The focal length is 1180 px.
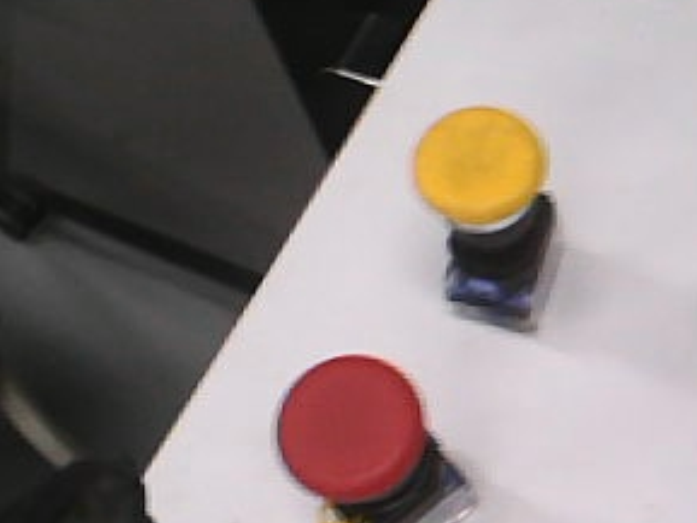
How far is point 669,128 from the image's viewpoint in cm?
39.8

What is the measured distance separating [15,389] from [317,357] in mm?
527

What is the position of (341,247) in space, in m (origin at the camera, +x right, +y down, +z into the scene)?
(-0.002, -0.005, 0.404)

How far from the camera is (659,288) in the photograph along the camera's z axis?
1.215ft

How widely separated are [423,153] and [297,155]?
502 millimetres

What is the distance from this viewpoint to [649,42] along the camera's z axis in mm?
417

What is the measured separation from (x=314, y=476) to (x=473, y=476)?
82 millimetres

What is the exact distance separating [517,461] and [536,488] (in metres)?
0.01

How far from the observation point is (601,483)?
13.60 inches

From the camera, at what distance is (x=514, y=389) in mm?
366

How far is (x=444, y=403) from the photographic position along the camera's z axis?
0.37m

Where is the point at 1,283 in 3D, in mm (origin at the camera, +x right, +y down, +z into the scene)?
(-365, 23, 1322)

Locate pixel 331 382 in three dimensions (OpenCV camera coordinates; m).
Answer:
(-0.004, 0.030, 0.300)

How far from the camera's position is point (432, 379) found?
1.226ft

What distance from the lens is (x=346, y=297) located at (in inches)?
15.55

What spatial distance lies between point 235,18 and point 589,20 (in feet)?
1.01

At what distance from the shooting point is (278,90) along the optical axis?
2.448 feet
